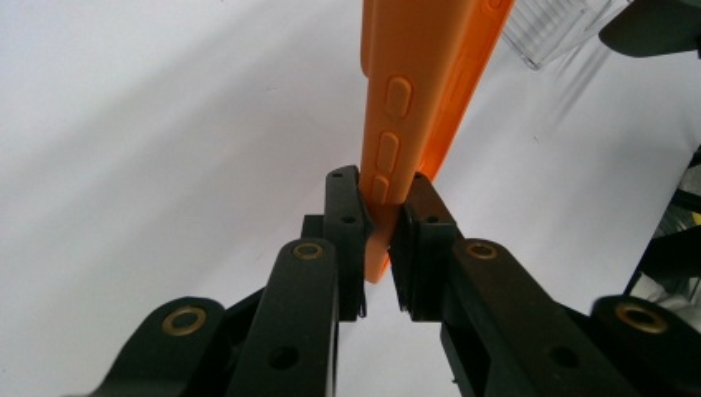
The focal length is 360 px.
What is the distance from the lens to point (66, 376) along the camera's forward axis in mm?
151

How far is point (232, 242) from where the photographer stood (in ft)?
0.59

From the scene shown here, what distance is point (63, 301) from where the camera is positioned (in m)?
0.15

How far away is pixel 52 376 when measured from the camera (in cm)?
14.9

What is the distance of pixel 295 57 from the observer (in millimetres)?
208

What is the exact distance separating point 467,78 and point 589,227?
20.1 cm

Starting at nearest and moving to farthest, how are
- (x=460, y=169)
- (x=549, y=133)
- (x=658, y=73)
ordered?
1. (x=460, y=169)
2. (x=549, y=133)
3. (x=658, y=73)

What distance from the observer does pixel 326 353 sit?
53 millimetres

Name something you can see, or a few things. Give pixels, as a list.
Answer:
- case (420, 90)

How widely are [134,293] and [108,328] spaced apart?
17 millimetres

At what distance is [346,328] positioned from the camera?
0.623 feet

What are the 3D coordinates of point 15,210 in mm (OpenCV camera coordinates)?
(-146, 5, 155)

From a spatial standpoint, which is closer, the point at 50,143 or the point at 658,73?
the point at 50,143

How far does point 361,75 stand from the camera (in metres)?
0.22

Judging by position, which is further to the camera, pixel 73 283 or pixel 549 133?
pixel 549 133

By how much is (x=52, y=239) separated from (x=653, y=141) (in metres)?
0.41

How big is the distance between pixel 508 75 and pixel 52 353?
0.30 meters

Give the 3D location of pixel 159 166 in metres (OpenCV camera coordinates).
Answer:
(-0.094, -0.016, 0.176)
